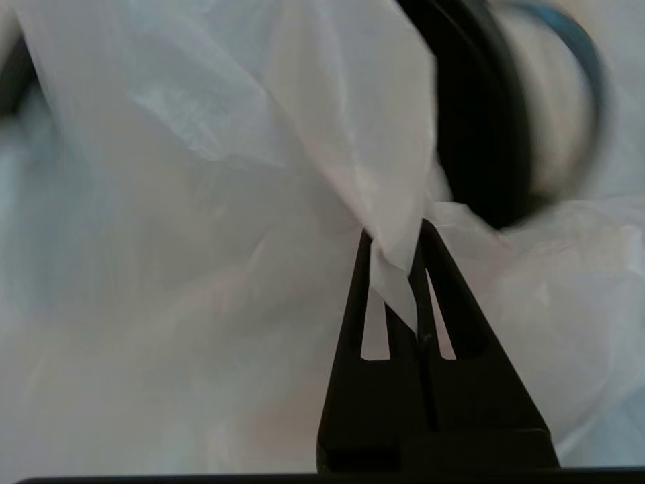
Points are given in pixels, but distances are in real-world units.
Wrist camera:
* **distance point (29, 272) to point (17, 245):** 1.2 inches.
* **spatial distance point (3, 458) to point (99, 303):** 9.9 inches.
* **point (36, 380) distance from lens:** 20.4 inches.
* **distance from camera to point (17, 245):** 19.1 inches.
* **depth at point (60, 462):** 20.8 inches.
